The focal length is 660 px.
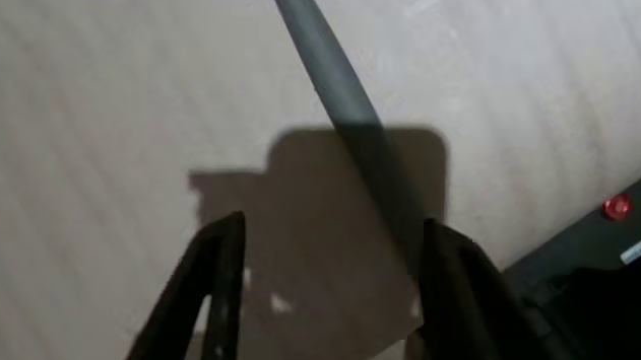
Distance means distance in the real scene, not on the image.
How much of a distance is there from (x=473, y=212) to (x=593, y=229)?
55.7 centimetres

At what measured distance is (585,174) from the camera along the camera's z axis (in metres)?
0.179

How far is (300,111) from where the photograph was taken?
6.91 inches

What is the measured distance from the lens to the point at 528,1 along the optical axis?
0.566ft

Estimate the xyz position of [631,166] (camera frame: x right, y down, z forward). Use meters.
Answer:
(0.083, -0.003, 0.183)

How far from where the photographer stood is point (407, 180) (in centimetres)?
17.6

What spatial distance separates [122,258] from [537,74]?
12.0cm

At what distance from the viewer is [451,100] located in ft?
0.573

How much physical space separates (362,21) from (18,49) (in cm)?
9.2

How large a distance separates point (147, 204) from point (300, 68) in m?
0.055

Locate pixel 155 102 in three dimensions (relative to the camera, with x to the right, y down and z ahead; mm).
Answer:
(-44, -20, 178)

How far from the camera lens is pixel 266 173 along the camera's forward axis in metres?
0.177

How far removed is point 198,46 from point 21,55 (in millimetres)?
49

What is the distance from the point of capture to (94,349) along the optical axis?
18.2cm

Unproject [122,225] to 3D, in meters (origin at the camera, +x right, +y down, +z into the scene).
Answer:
(-0.055, 0.013, 0.179)

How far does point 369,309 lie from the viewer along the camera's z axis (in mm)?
180

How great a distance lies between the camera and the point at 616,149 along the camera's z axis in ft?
0.584

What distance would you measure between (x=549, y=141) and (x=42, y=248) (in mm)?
140
